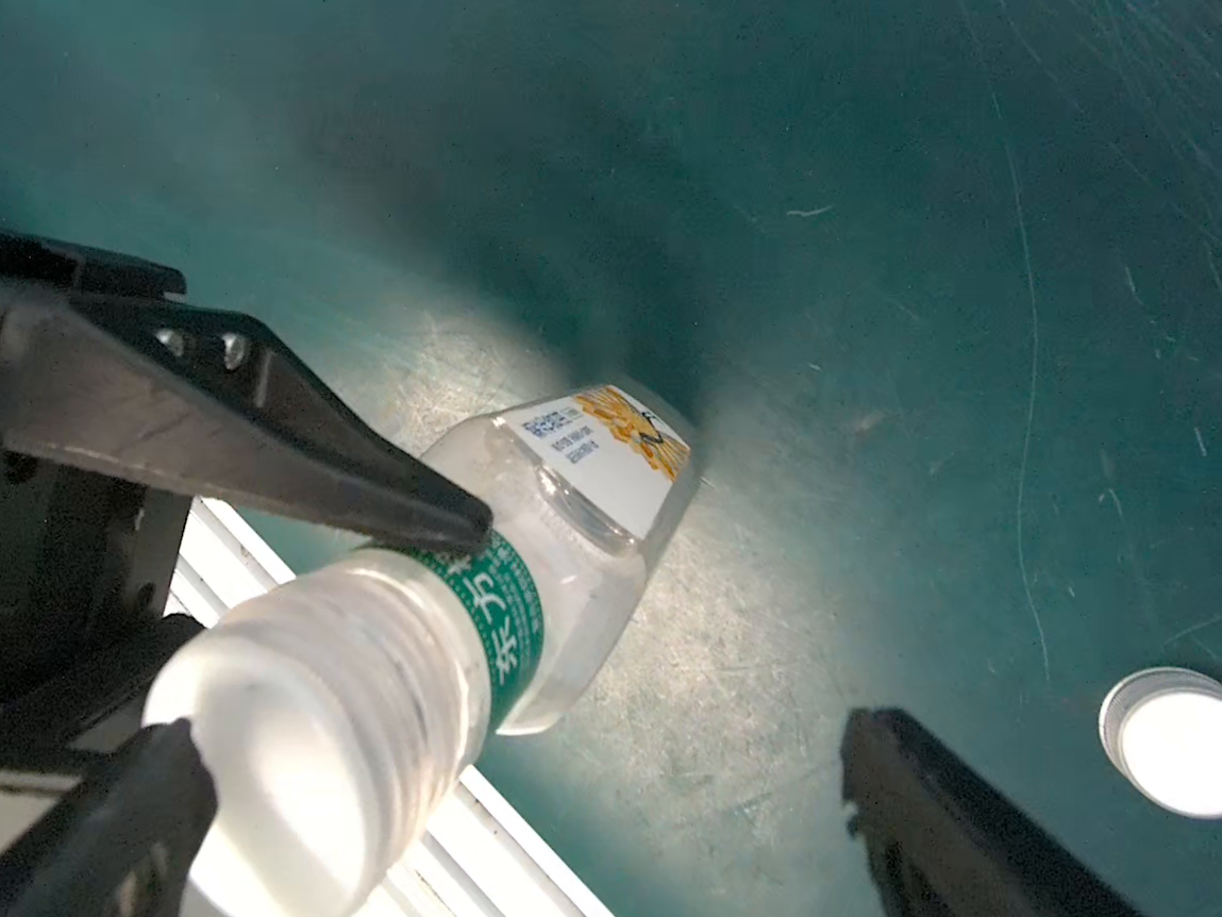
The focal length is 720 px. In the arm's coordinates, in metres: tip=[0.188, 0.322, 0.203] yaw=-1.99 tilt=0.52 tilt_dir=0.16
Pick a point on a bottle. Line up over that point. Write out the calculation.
Bottle: at (346, 688)
Where the gripper would land: (611, 588)
Gap right in the picture: about -0.021 m
Gap up in the picture: about 0.010 m (measured parallel to the ground, though from here the point appears below the landing spot)
Picture right, in the arm's axes = (cos(yaw), sin(yaw)) = (cos(-1.99), sin(-1.99)) = (-0.407, -0.913)
Picture up, in the arm's axes = (-sin(yaw), cos(yaw)) = (0.913, -0.407)
Move = gap right * picture right + gap up * picture up = -0.021 * (-0.407, -0.913) + 0.010 * (0.913, -0.407) = (0.018, 0.015) m
New position = tip + move = (0.188, 0.322) + (0.018, 0.015) = (0.206, 0.337) m
Distance to move = sqrt(0.018^2 + 0.015^2) = 0.023 m
Lined up already (within 0.02 m)? 0.023 >= 0.02, so no
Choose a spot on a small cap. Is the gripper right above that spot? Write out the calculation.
Small cap: at (1183, 737)
Where the gripper would land: (611, 588)
Gap right in the picture: about 0.163 m
Gap up in the picture: about -0.065 m
Picture right, in the arm's axes = (cos(yaw), sin(yaw)) = (cos(-1.99), sin(-1.99)) = (-0.407, -0.913)
Picture up, in the arm's axes = (-sin(yaw), cos(yaw)) = (0.913, -0.407)
Move = gap right * picture right + gap up * picture up = 0.163 * (-0.407, -0.913) + (-0.065) * (0.913, -0.407) = (-0.126, -0.122) m
New position = tip + move = (0.188, 0.322) + (-0.126, -0.122) = (0.062, 0.200) m
Distance to move = sqrt((-0.126)^2 + (-0.122)^2) = 0.175 m
Lined up (within 0.02 m)? 0.175 >= 0.02, so no
